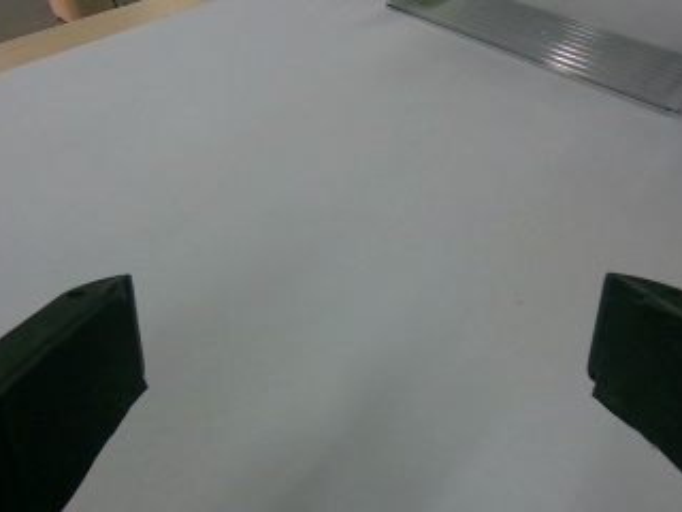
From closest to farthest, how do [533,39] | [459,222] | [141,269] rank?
[141,269]
[459,222]
[533,39]

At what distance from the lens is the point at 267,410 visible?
17.1cm

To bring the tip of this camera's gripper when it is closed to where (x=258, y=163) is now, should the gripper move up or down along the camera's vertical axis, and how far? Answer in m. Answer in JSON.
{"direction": "up", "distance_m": 0.061}

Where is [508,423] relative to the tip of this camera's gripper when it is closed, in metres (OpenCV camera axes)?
(0.056, 0.055, 0.060)

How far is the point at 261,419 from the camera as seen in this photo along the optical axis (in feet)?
0.553

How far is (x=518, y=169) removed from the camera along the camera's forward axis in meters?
0.273

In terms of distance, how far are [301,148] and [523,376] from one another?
172 mm

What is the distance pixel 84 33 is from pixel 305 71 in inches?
8.46

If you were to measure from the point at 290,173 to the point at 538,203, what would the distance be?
0.137m

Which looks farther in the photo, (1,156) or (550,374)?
(1,156)

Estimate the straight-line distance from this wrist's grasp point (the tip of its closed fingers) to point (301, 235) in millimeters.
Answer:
119

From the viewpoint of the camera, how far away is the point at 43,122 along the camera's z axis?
0.910 ft

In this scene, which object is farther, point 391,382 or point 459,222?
point 459,222

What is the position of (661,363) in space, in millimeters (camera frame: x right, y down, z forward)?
(55, 19, 80)

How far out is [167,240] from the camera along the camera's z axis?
0.222m

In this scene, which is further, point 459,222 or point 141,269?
point 459,222

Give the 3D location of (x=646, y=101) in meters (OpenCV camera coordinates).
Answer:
(0.213, -0.108, 0.326)

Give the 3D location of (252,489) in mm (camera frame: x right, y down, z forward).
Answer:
(-30, 78, 153)

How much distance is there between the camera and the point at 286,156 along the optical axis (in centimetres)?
26.9

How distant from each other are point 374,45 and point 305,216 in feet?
0.651

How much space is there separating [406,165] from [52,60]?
0.877 feet

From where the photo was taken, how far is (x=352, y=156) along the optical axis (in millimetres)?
272

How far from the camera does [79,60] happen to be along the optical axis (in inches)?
12.89

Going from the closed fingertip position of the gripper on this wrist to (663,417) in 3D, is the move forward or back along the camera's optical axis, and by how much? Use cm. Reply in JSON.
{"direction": "back", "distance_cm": 3.3}

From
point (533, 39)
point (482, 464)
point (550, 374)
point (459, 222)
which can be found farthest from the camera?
point (533, 39)

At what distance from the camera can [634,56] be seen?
36.7cm

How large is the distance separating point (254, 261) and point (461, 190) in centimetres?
12.1
